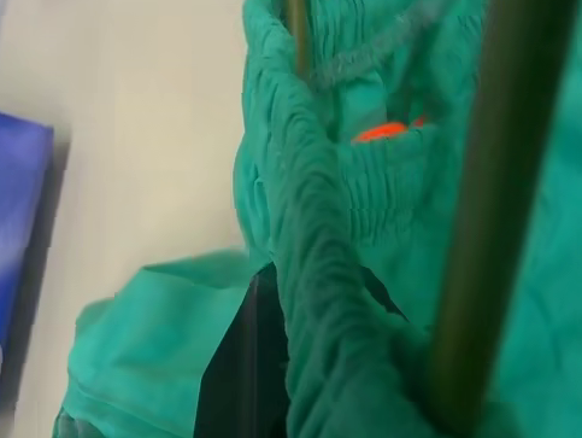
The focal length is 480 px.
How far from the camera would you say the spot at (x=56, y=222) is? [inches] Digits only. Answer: 14.8
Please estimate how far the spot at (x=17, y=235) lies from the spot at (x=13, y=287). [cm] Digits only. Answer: 3.8
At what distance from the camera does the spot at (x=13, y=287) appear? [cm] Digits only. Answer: 33.5
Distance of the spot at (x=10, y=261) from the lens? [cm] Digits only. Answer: 33.4
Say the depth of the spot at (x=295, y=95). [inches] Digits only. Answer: 3.3
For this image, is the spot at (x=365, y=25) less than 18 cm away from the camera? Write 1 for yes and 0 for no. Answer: 1
